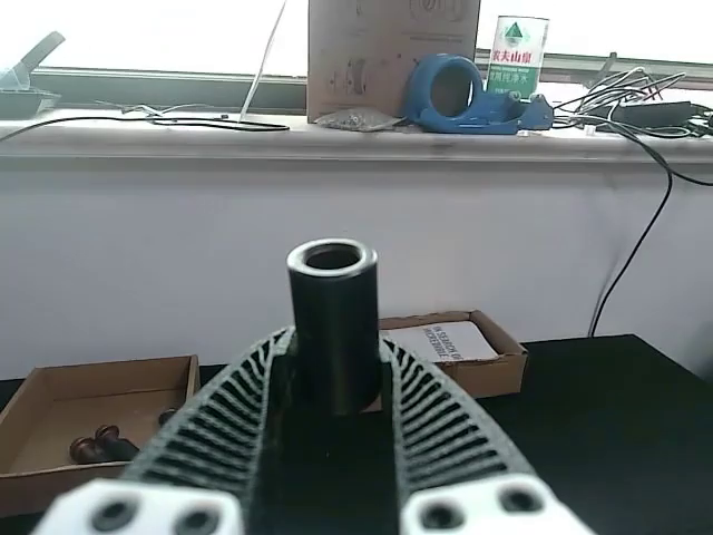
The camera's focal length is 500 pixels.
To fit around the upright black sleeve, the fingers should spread 2 centimetres.
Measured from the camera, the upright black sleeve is 11 centimetres away.
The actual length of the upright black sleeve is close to 4 centimetres.
